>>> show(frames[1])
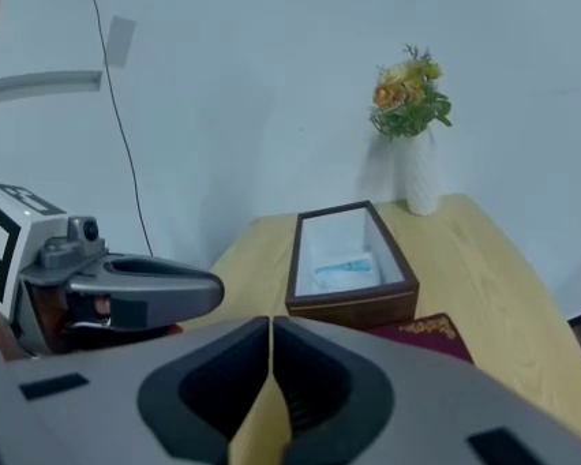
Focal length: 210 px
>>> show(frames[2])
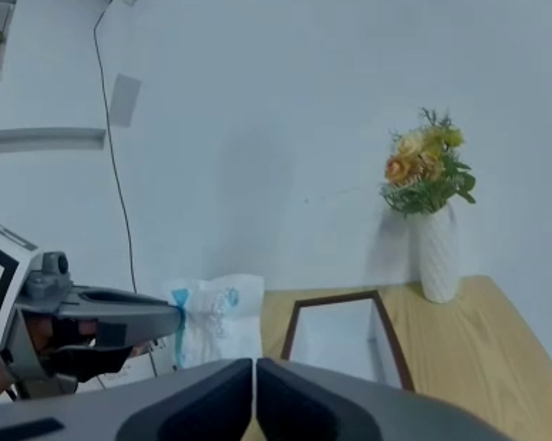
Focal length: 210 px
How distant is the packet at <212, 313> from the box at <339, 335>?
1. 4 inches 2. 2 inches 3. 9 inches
3
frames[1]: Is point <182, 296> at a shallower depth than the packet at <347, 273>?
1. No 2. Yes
2
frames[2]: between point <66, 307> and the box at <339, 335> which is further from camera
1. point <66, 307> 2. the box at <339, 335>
2
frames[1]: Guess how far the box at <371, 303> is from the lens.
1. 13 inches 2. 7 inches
2
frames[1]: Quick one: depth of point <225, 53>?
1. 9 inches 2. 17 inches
2
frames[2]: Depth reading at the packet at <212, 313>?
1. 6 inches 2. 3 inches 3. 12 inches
1
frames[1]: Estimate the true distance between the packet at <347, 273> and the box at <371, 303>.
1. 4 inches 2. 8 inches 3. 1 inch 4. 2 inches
1
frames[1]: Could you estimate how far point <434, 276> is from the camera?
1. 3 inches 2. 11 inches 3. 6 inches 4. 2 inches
2
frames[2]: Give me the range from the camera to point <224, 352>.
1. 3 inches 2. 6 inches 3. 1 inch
2
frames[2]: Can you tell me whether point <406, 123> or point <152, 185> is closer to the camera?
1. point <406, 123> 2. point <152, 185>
1
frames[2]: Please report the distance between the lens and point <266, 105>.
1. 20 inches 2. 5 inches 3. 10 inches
1
